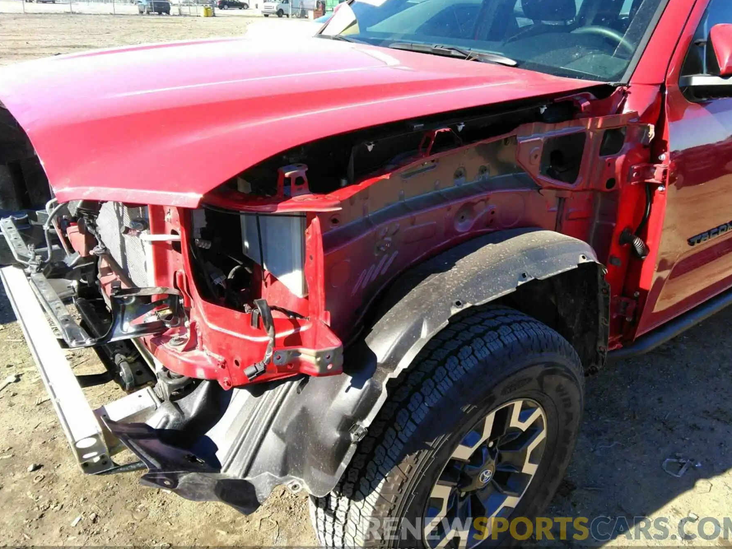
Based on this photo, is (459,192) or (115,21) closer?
(459,192)

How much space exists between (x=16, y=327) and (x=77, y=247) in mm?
1517

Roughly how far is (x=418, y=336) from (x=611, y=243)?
1.11m

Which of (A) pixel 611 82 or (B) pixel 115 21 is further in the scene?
(B) pixel 115 21

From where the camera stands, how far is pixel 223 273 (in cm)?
185

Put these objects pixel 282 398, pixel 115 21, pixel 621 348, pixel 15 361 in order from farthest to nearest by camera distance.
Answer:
pixel 115 21 → pixel 15 361 → pixel 621 348 → pixel 282 398

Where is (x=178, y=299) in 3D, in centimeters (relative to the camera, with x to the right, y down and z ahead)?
(-58, 8, 186)

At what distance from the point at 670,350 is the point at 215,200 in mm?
3004

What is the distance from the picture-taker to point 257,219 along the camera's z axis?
1.67 m

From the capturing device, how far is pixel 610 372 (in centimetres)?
327

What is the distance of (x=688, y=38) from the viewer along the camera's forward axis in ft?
7.45

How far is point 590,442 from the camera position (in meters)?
2.77

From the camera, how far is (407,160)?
1721 millimetres

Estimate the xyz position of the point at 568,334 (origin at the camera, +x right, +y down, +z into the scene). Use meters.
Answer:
(0.75, 0.22, 2.22)

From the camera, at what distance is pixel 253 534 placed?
228 cm

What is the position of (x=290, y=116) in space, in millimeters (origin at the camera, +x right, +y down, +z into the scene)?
(-209, -438, 1654)

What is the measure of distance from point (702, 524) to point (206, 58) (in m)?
2.65

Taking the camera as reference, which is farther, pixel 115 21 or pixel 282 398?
pixel 115 21

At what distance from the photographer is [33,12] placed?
34.0 metres

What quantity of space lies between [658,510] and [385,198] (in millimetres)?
1771

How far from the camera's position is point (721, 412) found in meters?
3.00

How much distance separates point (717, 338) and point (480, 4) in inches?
97.0

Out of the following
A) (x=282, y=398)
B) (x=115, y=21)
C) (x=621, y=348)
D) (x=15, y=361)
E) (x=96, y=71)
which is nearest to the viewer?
(x=282, y=398)
